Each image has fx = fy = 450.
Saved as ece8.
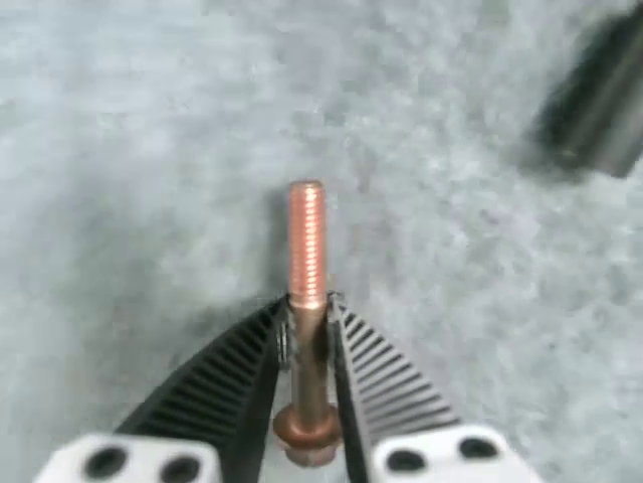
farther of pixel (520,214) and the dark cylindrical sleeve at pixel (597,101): pixel (520,214)
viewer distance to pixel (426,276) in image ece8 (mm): 146
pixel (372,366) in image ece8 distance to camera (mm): 98
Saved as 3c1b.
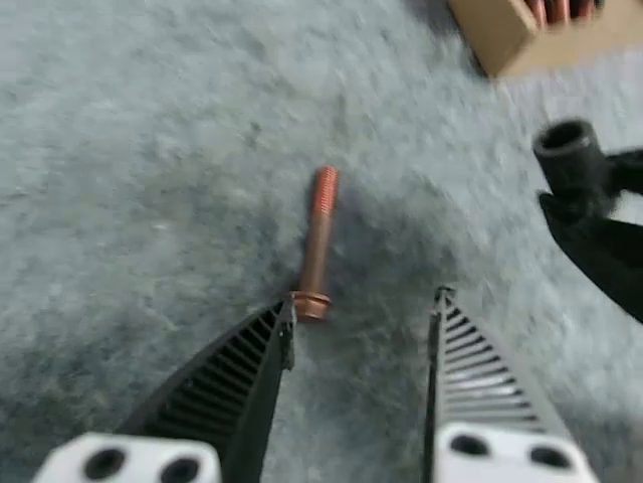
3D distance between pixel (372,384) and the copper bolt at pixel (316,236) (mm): 71
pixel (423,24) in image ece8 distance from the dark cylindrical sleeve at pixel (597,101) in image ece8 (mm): 49
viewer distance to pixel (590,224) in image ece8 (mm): 135
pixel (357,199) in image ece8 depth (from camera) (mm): 141
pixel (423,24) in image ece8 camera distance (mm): 123
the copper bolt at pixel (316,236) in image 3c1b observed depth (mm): 214
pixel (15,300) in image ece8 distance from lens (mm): 174
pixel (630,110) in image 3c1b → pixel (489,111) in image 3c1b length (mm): 89
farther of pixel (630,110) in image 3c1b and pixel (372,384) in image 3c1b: pixel (630,110) in image 3c1b
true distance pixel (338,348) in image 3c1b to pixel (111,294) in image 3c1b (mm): 102
